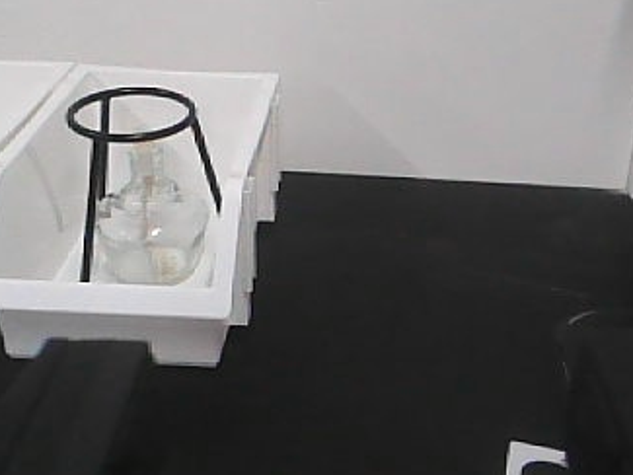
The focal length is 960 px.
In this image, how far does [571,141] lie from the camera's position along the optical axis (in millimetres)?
782

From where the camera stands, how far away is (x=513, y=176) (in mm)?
803

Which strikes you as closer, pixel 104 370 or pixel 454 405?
pixel 104 370

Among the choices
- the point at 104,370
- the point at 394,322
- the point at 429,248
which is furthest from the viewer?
the point at 429,248

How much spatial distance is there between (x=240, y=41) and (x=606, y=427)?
0.703 meters

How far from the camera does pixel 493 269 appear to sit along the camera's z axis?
27.16 inches

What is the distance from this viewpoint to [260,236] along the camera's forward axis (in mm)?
727

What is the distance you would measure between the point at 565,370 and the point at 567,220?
18.8 centimetres

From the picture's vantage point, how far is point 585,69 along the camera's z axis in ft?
2.459

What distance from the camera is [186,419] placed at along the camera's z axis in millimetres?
556

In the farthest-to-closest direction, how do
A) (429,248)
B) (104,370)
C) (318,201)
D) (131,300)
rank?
(318,201), (429,248), (131,300), (104,370)

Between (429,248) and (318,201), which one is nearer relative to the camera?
(429,248)

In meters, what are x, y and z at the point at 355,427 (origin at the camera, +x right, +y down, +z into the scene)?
(0.022, 0.106, 0.550)

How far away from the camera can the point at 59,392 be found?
3.96 inches

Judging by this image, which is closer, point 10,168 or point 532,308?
point 10,168

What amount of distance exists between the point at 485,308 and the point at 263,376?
0.527 ft

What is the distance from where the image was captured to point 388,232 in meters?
0.732

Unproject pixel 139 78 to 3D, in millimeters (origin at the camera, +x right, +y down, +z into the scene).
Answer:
(-132, -119, 720)

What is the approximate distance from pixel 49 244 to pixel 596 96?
0.433 metres

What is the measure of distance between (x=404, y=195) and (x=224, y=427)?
29.7cm

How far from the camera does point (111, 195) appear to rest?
611 mm

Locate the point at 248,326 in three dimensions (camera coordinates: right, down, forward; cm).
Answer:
(-4.3, 5.7, 62.9)

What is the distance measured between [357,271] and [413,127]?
164mm
